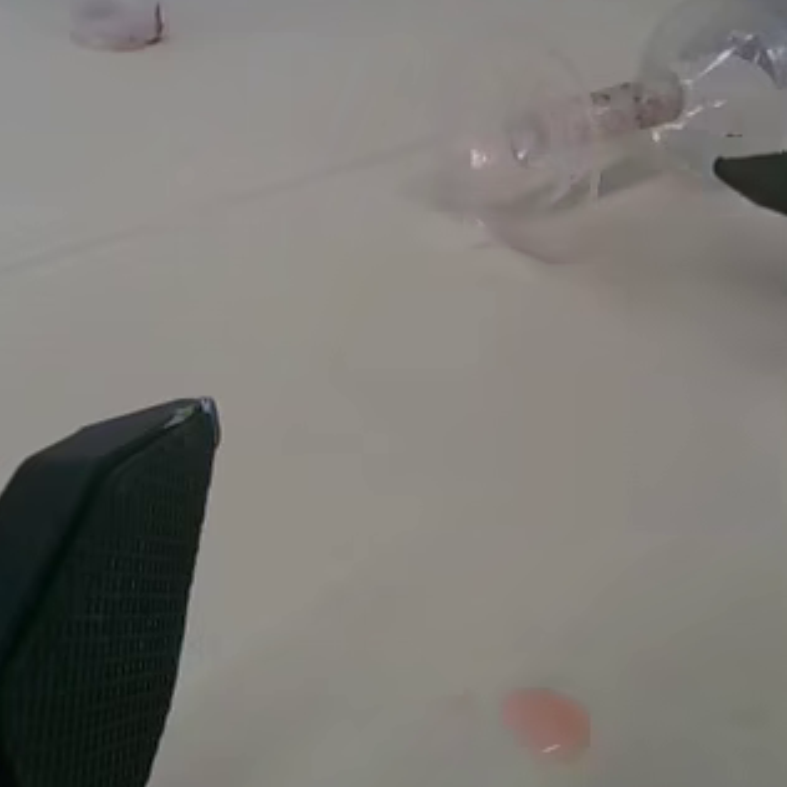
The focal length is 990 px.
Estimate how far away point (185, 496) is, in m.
0.094
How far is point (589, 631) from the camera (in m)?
0.190
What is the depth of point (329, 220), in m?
0.314
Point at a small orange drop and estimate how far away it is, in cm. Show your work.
Pixel: (544, 721)
Edges: (504, 708), (591, 738)
Apparent size = √((591 − 504)² + (738 − 708)²) = 92 px
Actual size ≈ 1.6 cm
Depth = focal length × actual size / apparent size = 990 × 1.6 / 92 = 17.2 cm
